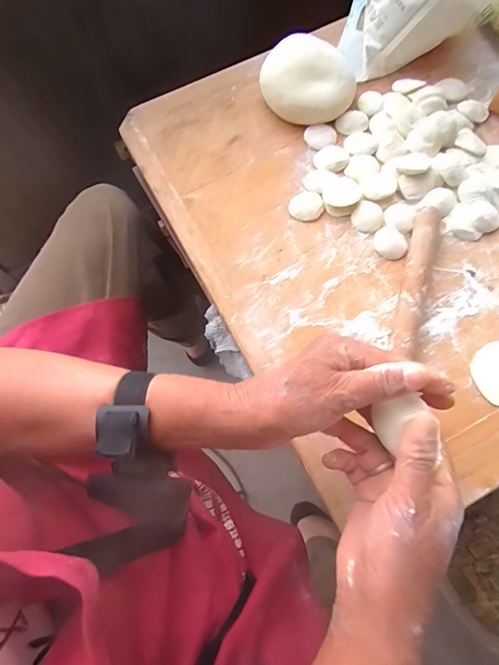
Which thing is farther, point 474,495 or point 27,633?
point 474,495

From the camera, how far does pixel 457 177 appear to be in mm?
454

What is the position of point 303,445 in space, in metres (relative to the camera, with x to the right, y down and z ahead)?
(0.051, 0.107, 0.367)

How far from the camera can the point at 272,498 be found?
0.846m

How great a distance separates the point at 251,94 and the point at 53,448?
50.0 centimetres

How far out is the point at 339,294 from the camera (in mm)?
425

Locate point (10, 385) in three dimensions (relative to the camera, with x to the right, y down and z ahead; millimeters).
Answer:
(-157, 34, 254)

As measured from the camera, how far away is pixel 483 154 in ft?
1.566

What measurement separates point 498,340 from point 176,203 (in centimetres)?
39.3

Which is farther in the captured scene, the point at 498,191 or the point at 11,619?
the point at 498,191

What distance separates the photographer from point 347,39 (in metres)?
0.572

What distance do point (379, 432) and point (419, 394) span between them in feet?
0.126

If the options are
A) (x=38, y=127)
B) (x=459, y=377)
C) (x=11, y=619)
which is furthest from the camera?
(x=38, y=127)

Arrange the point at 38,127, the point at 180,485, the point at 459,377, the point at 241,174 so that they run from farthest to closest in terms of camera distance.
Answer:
the point at 38,127 > the point at 241,174 > the point at 459,377 > the point at 180,485

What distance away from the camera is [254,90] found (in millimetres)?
530

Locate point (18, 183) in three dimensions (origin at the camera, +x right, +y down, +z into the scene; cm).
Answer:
(-47.7, -30.9, 80.3)

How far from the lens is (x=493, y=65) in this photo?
0.542 meters

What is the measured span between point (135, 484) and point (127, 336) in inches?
9.80

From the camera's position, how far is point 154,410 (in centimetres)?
25.2

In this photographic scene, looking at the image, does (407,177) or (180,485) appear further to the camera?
(407,177)

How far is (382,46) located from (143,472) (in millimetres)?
588

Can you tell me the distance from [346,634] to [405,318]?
0.883ft

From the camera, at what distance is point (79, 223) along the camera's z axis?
47.6 centimetres
